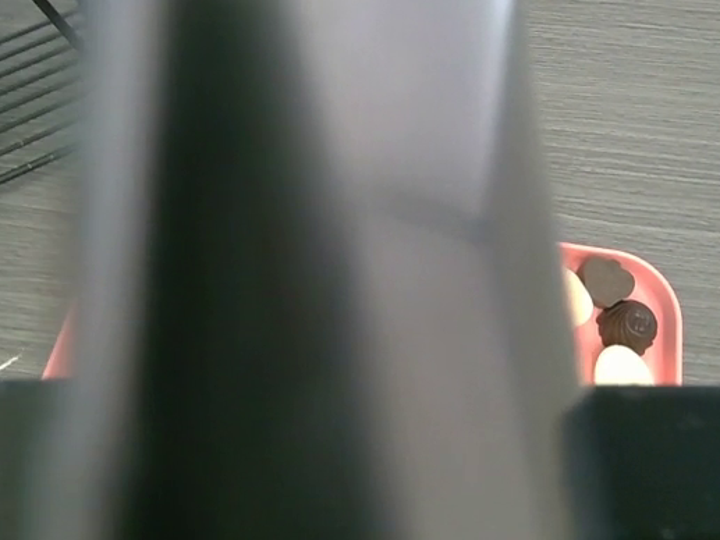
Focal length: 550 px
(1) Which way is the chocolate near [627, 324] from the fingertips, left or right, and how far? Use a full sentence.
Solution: Compared with the fingertips, the chocolate near [627, 324] sits off to the side by 10.3 centimeters right.
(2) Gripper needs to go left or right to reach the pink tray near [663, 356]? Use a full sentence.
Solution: To grasp the pink tray near [663, 356], the jaws have to slide right.
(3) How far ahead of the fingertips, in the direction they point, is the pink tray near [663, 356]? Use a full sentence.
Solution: The fingertips would draw level with the pink tray near [663, 356] after a forward move of 4.7 centimeters.
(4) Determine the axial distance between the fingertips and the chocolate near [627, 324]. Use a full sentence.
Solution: Measured along the approach axis, the fingertips are short of the chocolate near [627, 324] by 5.7 centimeters.
